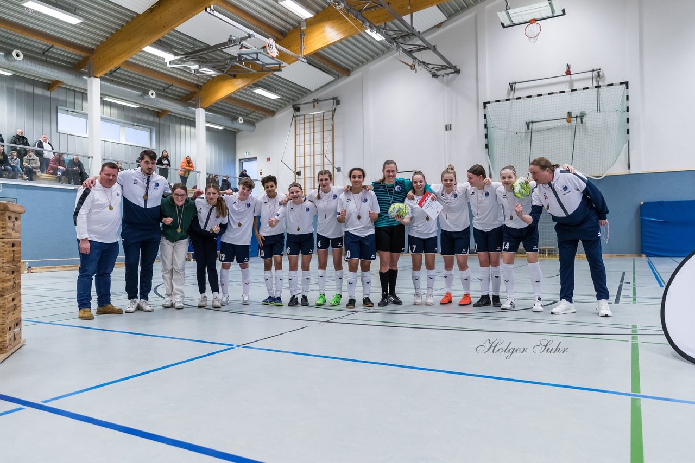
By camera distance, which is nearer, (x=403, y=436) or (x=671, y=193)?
(x=403, y=436)

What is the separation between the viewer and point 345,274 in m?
11.4

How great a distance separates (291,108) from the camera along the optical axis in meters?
24.1

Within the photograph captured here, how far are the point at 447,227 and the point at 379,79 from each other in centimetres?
1681

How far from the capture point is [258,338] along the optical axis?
4.05 metres

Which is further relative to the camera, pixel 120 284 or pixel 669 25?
pixel 669 25

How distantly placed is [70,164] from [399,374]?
55.0 feet

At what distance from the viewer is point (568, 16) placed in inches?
669

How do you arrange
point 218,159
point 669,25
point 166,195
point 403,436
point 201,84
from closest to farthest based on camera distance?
point 403,436 → point 166,195 → point 669,25 → point 201,84 → point 218,159

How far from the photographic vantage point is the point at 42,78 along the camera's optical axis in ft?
58.9

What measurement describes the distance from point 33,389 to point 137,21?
15.7 metres

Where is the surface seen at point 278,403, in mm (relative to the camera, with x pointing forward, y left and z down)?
(2426, 368, 924)

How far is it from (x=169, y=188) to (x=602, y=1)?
57.1 ft

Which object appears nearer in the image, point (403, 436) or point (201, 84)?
point (403, 436)

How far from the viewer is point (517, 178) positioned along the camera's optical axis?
19.4ft

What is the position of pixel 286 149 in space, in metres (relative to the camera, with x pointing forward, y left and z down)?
(24.09, 3.25, -4.38)

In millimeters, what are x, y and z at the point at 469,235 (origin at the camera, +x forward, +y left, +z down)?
(5953, -1610, 46)

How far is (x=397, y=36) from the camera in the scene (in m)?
16.5

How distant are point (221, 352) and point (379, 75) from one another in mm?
19741

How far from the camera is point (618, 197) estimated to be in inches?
650

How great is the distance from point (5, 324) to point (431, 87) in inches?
744

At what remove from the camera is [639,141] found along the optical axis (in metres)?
16.0

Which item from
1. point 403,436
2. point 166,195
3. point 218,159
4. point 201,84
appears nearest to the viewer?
point 403,436
